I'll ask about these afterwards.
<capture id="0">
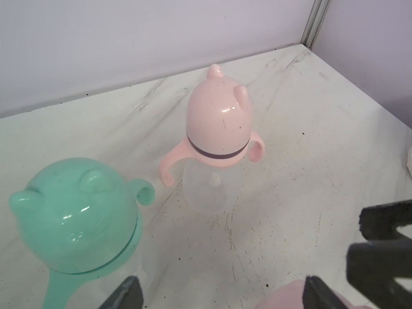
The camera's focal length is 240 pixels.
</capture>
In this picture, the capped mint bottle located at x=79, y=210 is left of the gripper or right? left
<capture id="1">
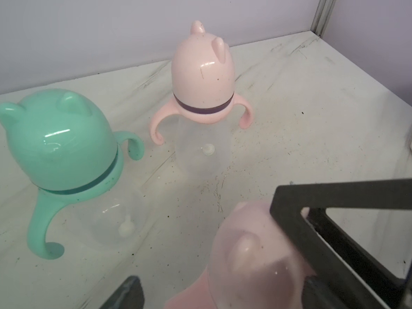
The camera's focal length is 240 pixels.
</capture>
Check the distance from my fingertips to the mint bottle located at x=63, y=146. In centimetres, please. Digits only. 14.1
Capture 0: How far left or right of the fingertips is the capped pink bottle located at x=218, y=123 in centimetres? 0.8 left
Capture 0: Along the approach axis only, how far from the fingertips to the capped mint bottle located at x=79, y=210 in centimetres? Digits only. 4.7
